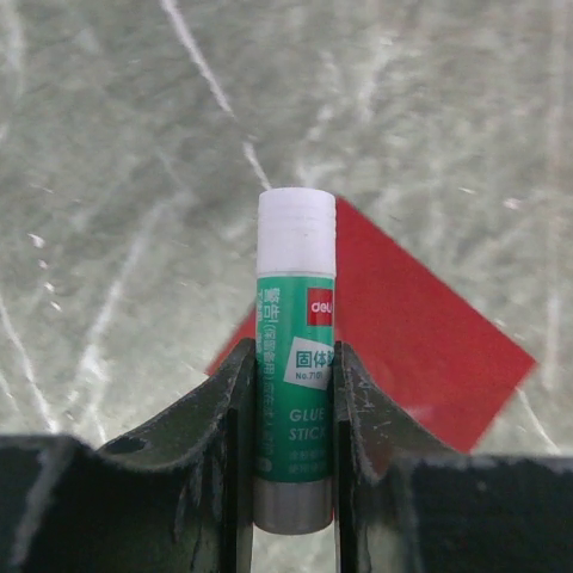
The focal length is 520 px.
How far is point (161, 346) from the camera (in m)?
0.249
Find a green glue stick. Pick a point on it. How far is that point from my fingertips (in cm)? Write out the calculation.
Where the fingertips would meet: pixel (302, 350), depth ~ 14.9 cm
Green glue stick: pixel (294, 297), depth ~ 12.0 cm
Ahead = object depth - fingertip depth = 12.0 - 14.9 = -2.9 cm
Right of the fingertips ~ -0.1 cm
Down from the fingertips ~ -1.6 cm
Distance = sqrt(ahead**2 + right**2 + down**2) = sqrt((-2.9)**2 + (-0.1)**2 + (-1.6)**2) = 3.3 cm
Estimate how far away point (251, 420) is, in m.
0.088
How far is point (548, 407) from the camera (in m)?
0.326
